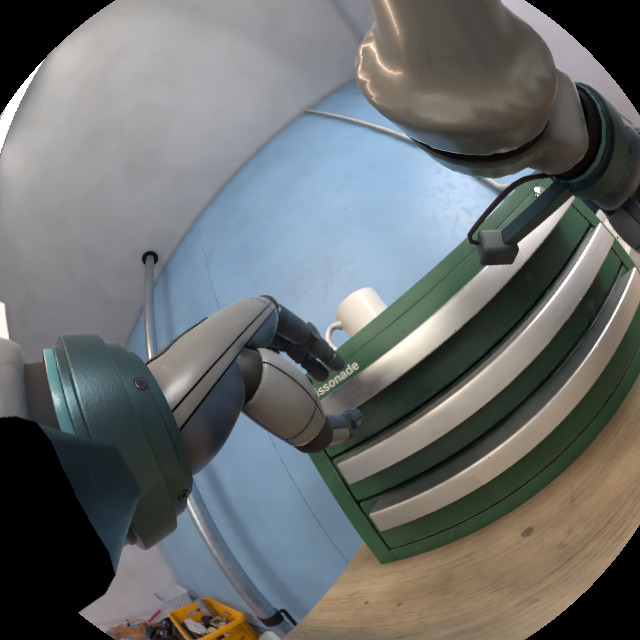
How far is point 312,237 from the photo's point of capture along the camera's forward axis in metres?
0.697

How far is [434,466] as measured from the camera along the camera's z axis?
0.171 m

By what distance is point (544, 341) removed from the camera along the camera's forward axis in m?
0.116

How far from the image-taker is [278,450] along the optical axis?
0.596 m

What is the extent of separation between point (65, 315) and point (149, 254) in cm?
95.3

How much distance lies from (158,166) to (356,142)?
3.392ft

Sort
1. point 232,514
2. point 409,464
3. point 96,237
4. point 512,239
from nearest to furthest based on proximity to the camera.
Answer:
point 512,239
point 409,464
point 232,514
point 96,237

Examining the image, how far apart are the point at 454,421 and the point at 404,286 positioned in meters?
0.424

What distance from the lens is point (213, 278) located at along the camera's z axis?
37.00 inches

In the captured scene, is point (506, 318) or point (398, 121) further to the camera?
point (506, 318)

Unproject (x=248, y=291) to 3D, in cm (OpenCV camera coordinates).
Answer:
(-25.7, -10.3, 79.3)

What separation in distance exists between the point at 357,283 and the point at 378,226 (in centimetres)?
17.8

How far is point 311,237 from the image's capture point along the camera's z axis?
699 millimetres

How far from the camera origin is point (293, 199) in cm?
79.0

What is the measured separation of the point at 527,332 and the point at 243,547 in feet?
3.735

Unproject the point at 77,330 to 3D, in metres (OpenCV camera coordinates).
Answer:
(-2.011, 0.087, 1.129)

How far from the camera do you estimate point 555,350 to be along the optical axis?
129mm

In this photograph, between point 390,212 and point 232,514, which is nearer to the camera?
point 390,212

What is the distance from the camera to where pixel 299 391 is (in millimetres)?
86

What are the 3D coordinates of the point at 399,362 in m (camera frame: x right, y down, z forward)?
(0.064, 0.034, 0.175)

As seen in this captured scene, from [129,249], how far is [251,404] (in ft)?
5.353

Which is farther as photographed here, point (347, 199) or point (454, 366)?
point (347, 199)

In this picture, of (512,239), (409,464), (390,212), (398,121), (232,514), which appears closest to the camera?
(398,121)
